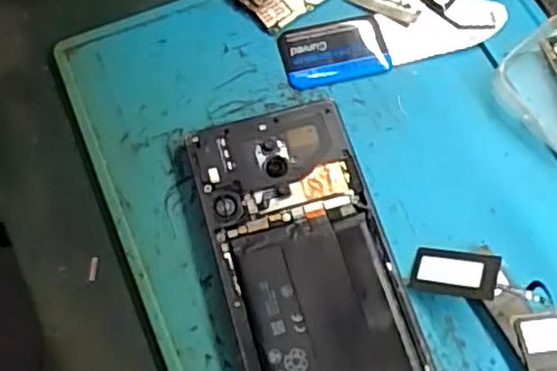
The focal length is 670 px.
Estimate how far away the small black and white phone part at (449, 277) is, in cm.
29.1
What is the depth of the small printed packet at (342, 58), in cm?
34.7
